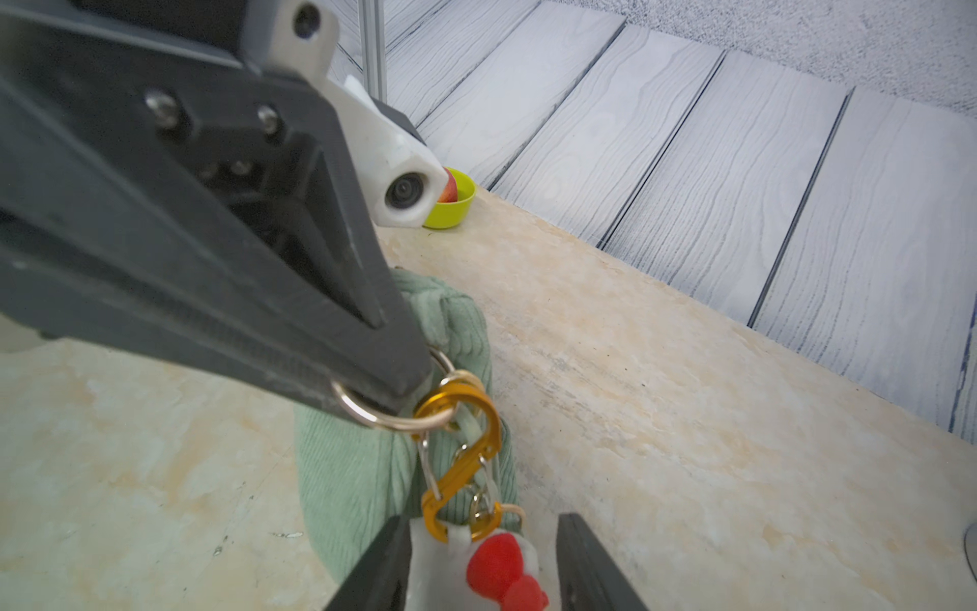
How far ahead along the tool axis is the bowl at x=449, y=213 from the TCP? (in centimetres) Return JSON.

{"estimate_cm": 38.9}

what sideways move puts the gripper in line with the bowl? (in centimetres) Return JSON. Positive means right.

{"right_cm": -4.7}

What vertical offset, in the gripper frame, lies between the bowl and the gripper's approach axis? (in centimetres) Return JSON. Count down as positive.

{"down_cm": -0.9}

